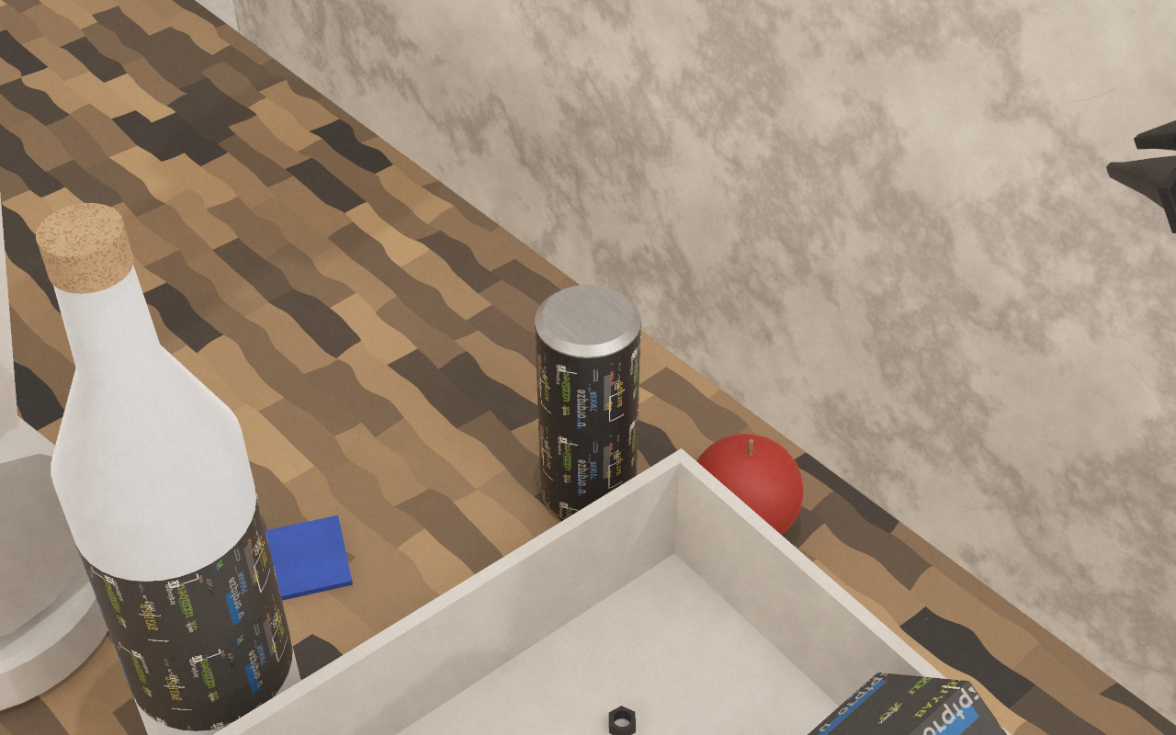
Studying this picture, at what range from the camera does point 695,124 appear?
1.12 m

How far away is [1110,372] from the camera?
92.5cm

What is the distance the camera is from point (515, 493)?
83.4cm

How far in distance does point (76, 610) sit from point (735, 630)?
32.9 centimetres

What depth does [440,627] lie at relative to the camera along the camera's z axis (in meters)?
0.69

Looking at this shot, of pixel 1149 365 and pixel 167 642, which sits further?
pixel 1149 365

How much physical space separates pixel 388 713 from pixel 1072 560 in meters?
0.54

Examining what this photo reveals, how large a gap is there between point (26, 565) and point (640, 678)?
0.30m

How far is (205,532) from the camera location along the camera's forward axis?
0.60 meters

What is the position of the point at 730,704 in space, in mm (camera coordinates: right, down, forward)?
(70, 165, 732)

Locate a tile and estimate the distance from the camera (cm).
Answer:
[309,557], 79.7 cm

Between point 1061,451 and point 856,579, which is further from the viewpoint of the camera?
point 1061,451

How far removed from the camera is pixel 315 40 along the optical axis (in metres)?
1.54

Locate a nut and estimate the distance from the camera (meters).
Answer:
(624, 715), 0.724 meters

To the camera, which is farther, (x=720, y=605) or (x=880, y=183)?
(x=880, y=183)

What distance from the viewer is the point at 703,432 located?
2.847 feet

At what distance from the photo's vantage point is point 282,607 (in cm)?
68.7

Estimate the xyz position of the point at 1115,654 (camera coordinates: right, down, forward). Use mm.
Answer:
(369, 201, 1045)

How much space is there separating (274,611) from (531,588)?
4.97 inches
